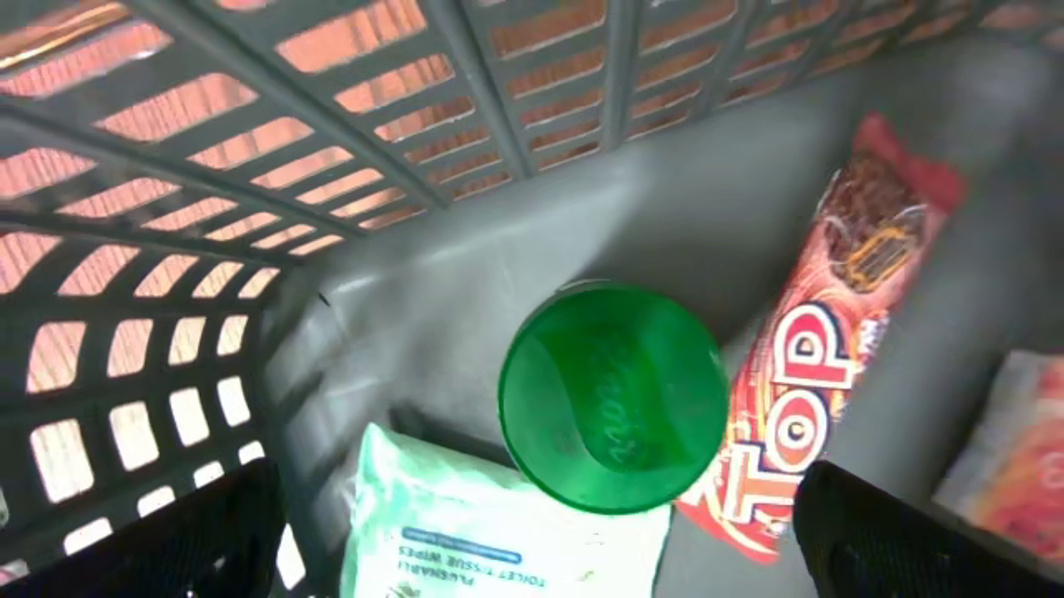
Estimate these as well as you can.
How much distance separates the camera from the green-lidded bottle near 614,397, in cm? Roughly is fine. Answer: The camera is 15 cm from the green-lidded bottle near 614,397.
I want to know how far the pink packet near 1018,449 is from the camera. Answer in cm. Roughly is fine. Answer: 20 cm, roughly.
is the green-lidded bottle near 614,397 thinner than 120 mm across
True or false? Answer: True.
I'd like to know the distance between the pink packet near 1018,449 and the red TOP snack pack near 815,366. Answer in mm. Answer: That's roughly 79 mm.
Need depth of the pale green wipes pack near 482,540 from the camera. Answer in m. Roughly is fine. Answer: 0.22 m from the camera.
